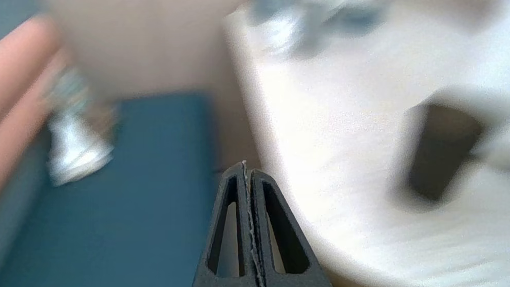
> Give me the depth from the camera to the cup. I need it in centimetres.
35.1 cm.
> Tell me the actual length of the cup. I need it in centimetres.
11.1 cm.
